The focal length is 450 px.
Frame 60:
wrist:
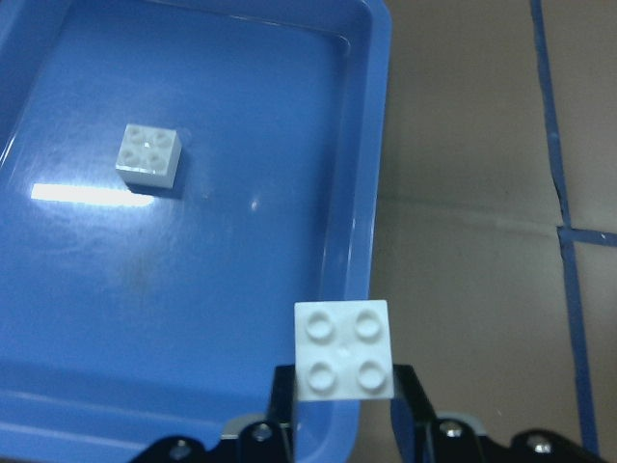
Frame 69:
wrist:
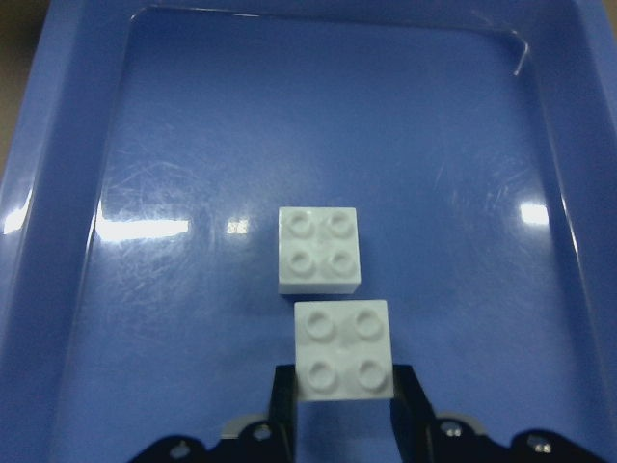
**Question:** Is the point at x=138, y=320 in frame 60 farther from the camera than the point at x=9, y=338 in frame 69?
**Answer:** yes

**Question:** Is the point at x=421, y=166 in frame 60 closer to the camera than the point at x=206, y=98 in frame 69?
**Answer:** no

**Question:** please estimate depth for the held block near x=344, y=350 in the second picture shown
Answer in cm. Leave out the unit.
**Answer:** 14.6

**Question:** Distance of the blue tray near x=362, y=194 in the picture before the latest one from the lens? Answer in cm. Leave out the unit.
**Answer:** 27.5

